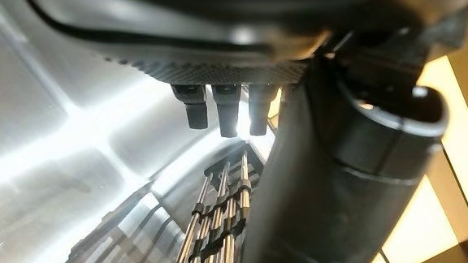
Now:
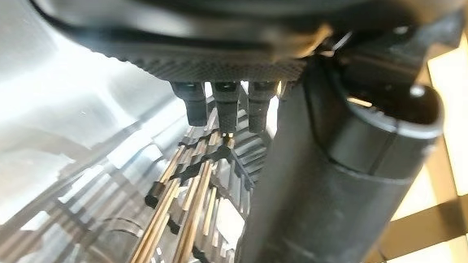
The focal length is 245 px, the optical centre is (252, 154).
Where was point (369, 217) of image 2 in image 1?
on the gripper
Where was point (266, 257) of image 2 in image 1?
on the gripper
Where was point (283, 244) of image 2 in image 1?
on the gripper
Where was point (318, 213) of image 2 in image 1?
on the gripper
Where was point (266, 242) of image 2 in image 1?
on the gripper
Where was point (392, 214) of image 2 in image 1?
on the gripper
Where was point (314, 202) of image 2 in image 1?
on the gripper
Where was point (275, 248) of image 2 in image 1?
on the gripper
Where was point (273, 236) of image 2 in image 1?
on the gripper
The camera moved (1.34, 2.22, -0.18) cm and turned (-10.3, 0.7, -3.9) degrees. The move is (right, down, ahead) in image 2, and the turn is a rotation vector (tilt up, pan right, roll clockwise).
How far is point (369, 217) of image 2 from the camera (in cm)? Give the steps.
Match in image 1: it moves with the camera, so can't triangulate
Estimated depth ≈ 6.4 cm
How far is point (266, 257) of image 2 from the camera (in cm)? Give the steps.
Match in image 1: it moves with the camera, so can't triangulate
Estimated depth ≈ 7.8 cm
